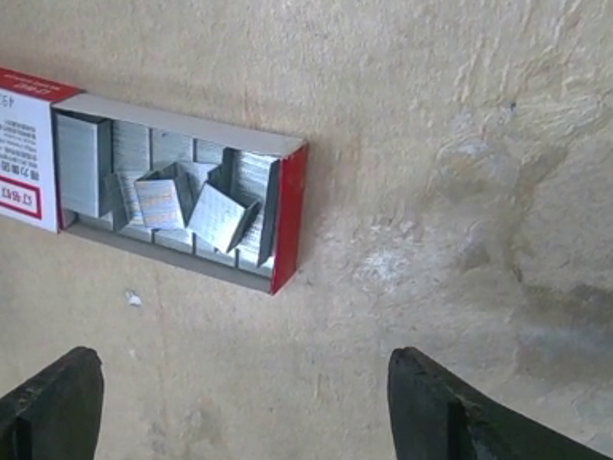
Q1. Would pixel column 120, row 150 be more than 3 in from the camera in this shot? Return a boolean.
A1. True

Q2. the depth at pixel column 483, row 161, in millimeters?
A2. 151 mm

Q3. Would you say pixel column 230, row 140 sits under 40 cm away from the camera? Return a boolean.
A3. True

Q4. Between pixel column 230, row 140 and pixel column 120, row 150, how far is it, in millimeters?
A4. 31 mm

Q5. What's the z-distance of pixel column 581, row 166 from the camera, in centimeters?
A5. 14.4 cm

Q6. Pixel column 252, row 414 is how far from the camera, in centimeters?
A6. 20.7 cm

